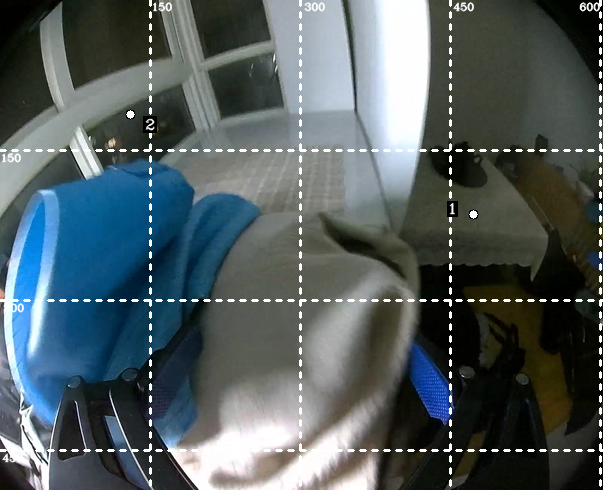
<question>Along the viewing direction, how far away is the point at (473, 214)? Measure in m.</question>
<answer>0.544 meters</answer>
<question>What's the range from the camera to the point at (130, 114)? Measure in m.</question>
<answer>0.542 meters</answer>
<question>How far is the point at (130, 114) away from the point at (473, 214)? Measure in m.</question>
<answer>1.171 meters</answer>
